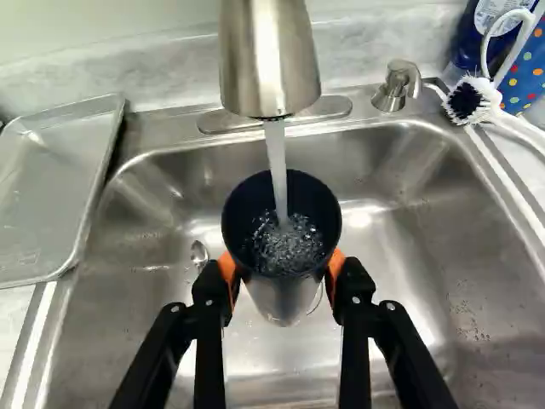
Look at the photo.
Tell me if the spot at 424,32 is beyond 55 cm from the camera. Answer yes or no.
No
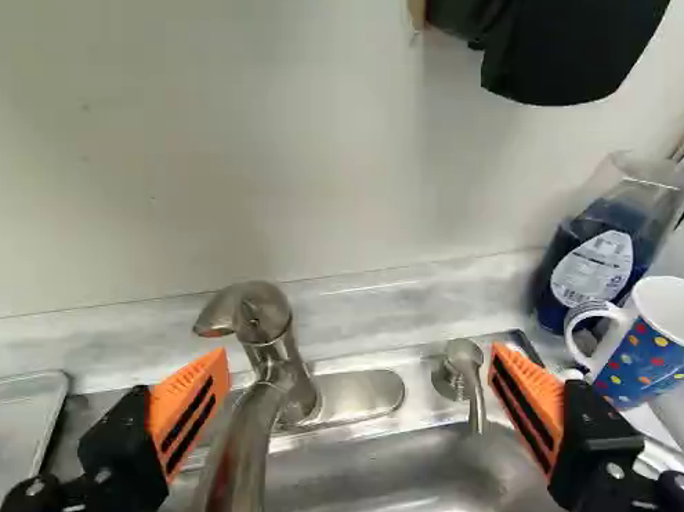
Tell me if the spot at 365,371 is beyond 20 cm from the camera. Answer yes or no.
Yes
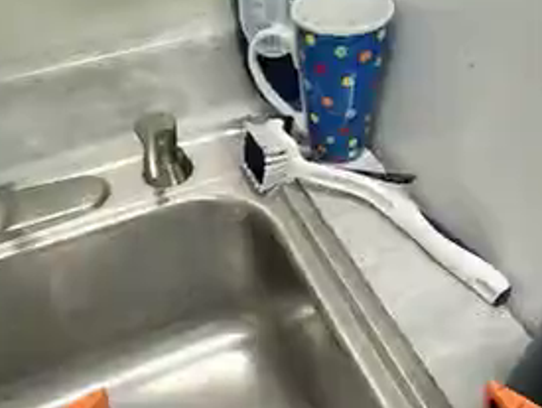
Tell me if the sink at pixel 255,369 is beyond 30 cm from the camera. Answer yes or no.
Yes
